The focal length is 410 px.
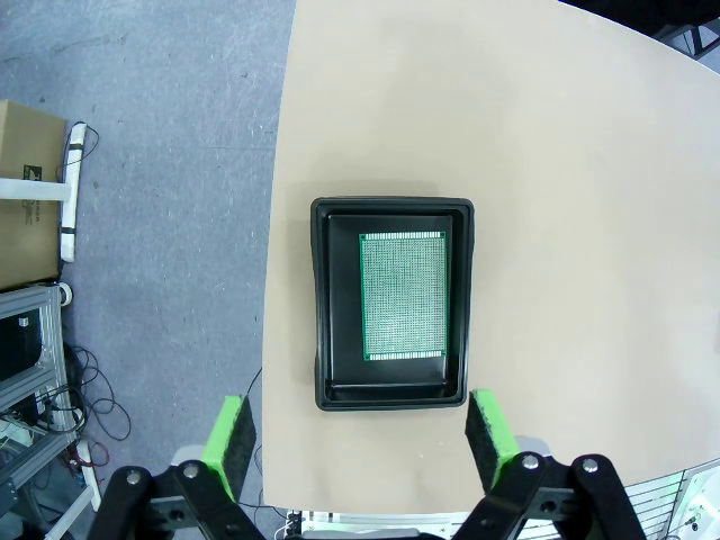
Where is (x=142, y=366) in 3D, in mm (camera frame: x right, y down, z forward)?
(-765, 317, 1266)

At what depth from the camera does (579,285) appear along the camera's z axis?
0.382 metres

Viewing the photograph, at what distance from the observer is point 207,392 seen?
1.285m

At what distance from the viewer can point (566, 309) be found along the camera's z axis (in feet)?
1.263

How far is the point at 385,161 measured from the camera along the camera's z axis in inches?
14.08

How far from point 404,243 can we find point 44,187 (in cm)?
124.3

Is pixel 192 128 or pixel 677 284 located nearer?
pixel 677 284

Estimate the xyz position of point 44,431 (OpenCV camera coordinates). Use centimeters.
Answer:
(-115.4, 56.9, 108.4)

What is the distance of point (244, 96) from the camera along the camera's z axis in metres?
1.156

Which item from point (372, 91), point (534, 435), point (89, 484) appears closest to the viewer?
point (372, 91)

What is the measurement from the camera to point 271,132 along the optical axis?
1174 millimetres

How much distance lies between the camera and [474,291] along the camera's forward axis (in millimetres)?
378

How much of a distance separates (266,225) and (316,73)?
908 millimetres

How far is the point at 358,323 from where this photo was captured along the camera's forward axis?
374mm

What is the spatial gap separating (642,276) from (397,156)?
1.012ft

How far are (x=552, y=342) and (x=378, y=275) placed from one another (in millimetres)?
199

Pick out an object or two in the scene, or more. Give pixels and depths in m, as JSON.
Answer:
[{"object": "black ESD tray", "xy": [335, 384], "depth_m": 0.380}, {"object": "green BCB", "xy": [404, 295], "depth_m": 0.371}]

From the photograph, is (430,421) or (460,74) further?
(430,421)
